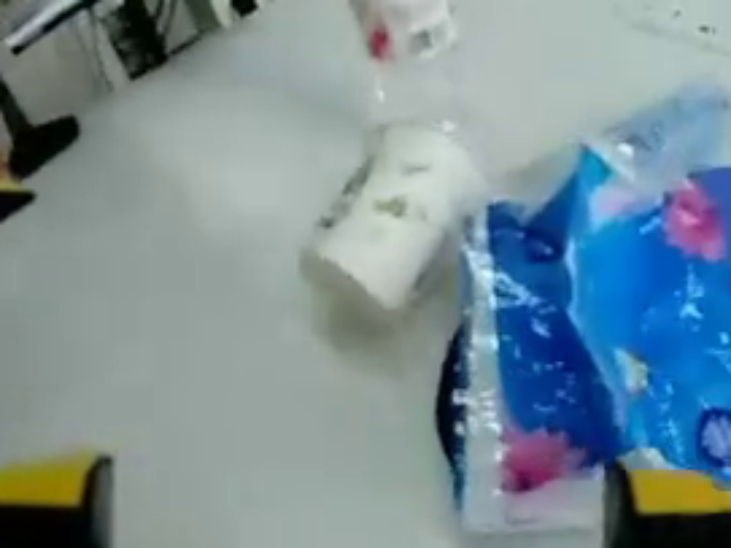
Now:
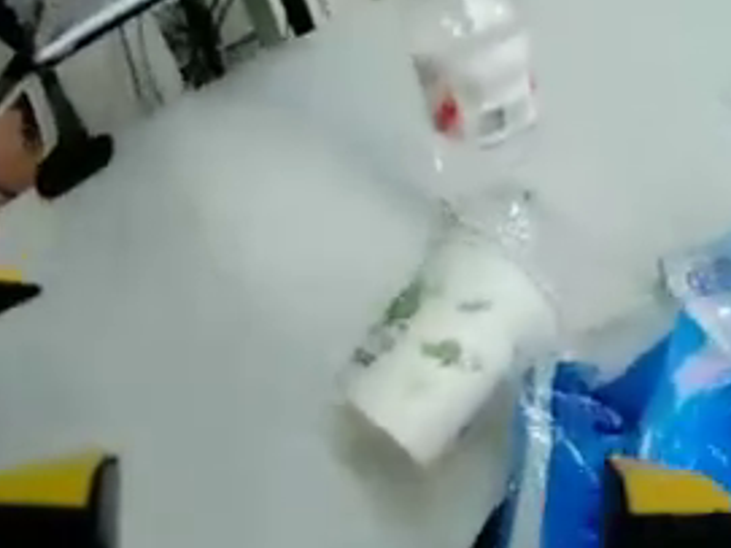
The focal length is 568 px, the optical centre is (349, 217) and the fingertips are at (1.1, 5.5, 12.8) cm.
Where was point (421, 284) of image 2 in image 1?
[371, 159]
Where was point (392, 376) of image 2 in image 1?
[352, 230]
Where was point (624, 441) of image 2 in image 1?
[553, 267]
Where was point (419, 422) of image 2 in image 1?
[380, 270]
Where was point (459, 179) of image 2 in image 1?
[401, 108]
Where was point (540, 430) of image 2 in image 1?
[483, 268]
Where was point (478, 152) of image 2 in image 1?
[412, 73]
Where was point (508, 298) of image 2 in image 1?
[444, 162]
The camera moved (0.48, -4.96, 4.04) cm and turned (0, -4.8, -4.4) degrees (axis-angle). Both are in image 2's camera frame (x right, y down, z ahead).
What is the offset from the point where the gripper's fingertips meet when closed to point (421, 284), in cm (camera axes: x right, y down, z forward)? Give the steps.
Same point in image 1: (371, 159)
Lens distortion: small
Corrected for the turn = (371, 159) rotated by (0, 4.8, 4.4) degrees = (423, 162)
Shift in y = 162 - 284 = -122 px
Pixels from centre = 162 - 217 = -55 px
Depth = (focal length * move down - pixels from centre * move ahead) / shift = (568 * (-4.96) - (-55) * 4.04) / (-122) = (-2817.28 - (-222.2)) / (-122) = -2595.08 / (-122) = 21.3 cm
Right of the camera = (x - centre x) * depth / focal length = (421 - 349) * 21.3 / 568 = 2.7 cm
Down from the camera = (y - centre y) * depth / focal length = (284 - 217) * 21.3 / 568 = 2.5 cm
From the fingertips = (right, down, depth) - fingertips = (2.7, 2.5, 21.3) - (1.1, 5.5, 12.8) = (1.6, -3.0, 8.5) cm
Between the fingers? no
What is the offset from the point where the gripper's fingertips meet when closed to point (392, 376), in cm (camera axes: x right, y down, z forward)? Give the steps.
Same point in image 1: (352, 230)
Lens distortion: small
Corrected for the turn = (352, 230) rotated by (0, 4.8, 4.4) degrees = (399, 232)
Shift in y = 232 - 376 = -144 px
Pixels from centre = 232 - 217 = 15 px
Depth = (focal length * move down - pixels from centre * move ahead) / shift = (568 * (-4.96) - 15 * 4.04) / (-144) = (-2817.28 - 60.6) / (-144) = -2877.88 / (-144) = 20.0 cm
Right of the camera ≈ 1.6 cm
Down from the camera ≈ 5.8 cm
From the fingertips = (right, down, depth) - fingertips = (1.6, 5.8, 20.0) - (1.1, 5.5, 12.8) = (0.5, 0.3, 7.2) cm
Between the fingers? no
